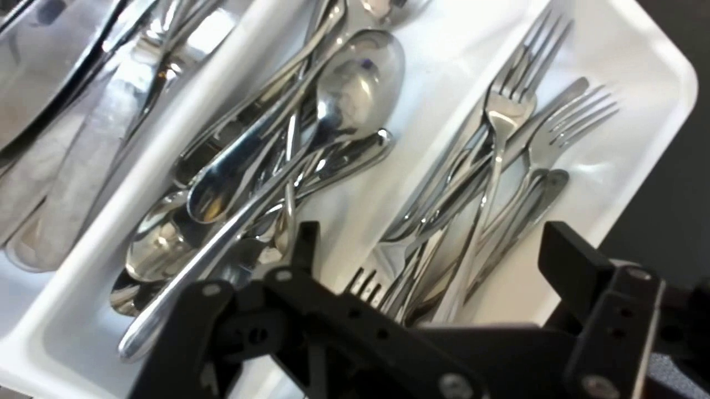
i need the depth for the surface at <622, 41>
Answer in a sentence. From the viewpoint of this photo, the surface at <622, 41> is 20.8 cm away.
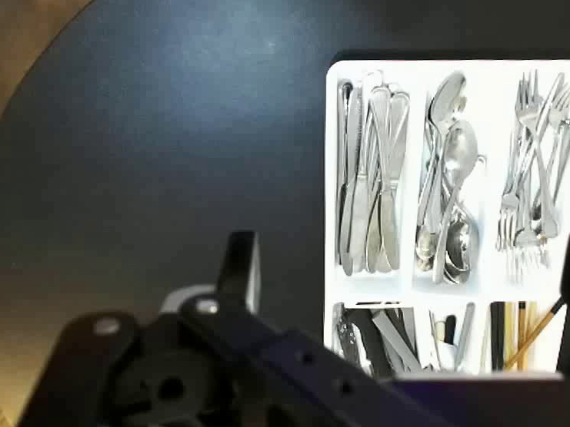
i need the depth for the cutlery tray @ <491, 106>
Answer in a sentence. From the viewpoint of this photo, the cutlery tray @ <491, 106> is 59.6 cm away.
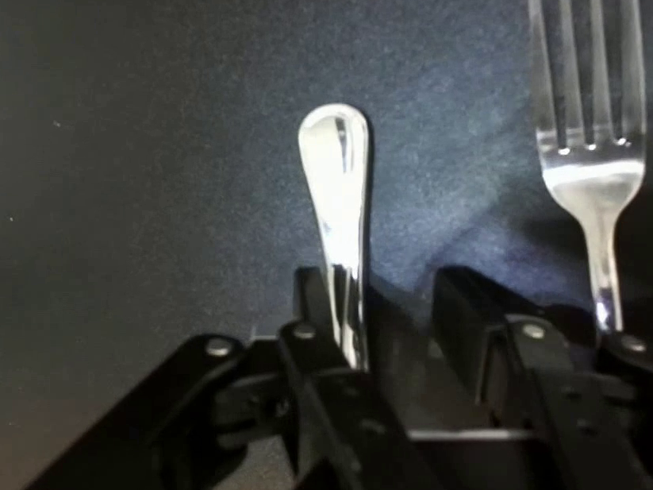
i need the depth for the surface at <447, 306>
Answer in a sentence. From the viewpoint of this photo, the surface at <447, 306> is 15.8 cm away.
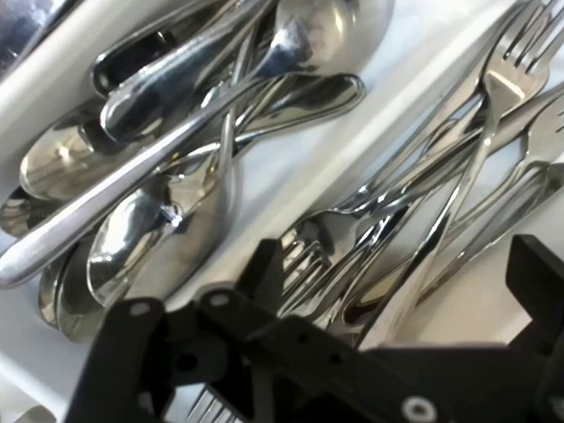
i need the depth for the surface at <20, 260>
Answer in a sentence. From the viewpoint of this photo, the surface at <20, 260> is 16.6 cm away.
